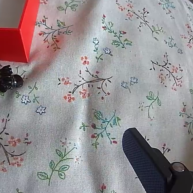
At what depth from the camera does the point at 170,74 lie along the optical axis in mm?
226

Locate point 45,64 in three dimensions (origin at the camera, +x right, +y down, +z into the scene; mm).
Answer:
(-53, -34, 178)

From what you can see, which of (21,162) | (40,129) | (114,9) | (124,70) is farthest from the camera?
(114,9)

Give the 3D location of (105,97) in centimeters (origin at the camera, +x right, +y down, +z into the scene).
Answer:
(1.0, 0.1, 19.4)

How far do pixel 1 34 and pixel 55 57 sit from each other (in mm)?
66

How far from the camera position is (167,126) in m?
0.204

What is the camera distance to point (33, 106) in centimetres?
16.6

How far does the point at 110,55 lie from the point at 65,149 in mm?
118

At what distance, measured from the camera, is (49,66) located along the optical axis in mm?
177

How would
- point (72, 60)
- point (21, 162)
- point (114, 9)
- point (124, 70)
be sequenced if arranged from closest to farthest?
point (21, 162)
point (72, 60)
point (124, 70)
point (114, 9)

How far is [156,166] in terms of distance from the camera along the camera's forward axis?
80 mm

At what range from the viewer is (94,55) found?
204 millimetres

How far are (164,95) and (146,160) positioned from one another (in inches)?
5.65

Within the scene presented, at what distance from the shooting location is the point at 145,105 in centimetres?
20.3

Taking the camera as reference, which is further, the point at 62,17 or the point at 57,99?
the point at 62,17

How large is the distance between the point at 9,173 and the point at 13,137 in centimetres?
3.6

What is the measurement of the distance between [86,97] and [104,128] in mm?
37

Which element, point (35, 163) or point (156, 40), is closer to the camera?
point (35, 163)

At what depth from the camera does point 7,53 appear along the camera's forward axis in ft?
0.519

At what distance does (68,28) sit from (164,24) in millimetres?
160

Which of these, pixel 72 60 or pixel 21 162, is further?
pixel 72 60

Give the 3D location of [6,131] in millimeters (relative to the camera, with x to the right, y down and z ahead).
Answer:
(-83, 35, 151)

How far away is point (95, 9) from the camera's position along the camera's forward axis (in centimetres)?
21.8
